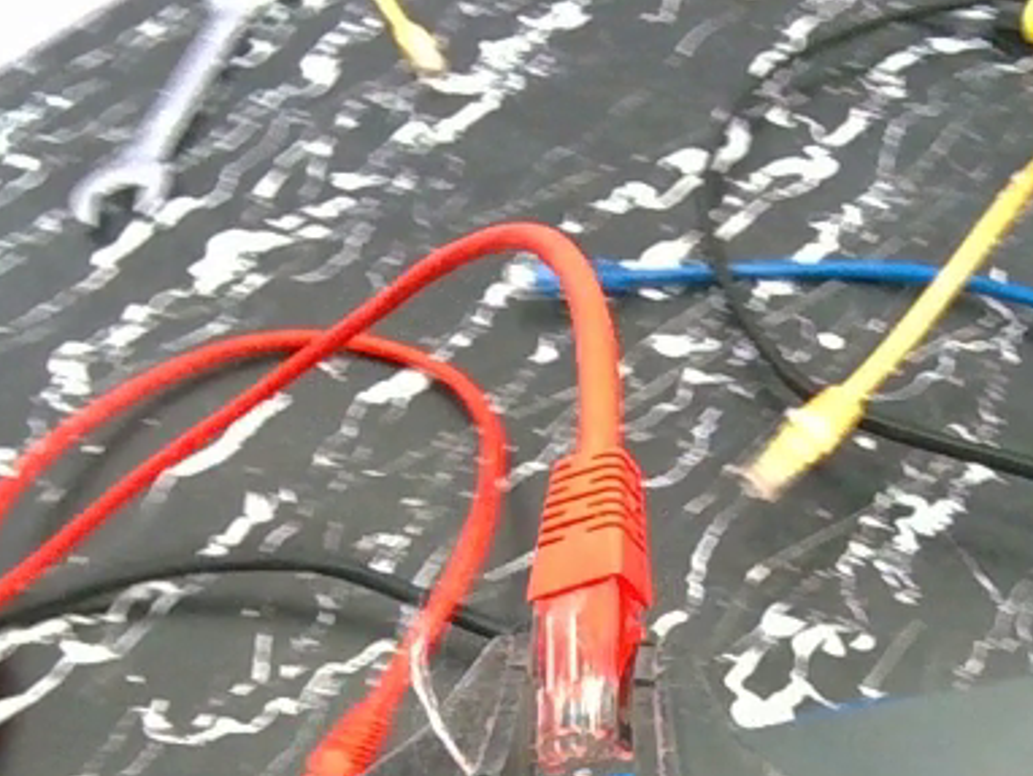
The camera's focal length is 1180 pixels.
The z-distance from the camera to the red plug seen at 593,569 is 14.2 cm.
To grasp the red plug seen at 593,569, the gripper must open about 1.3 cm.
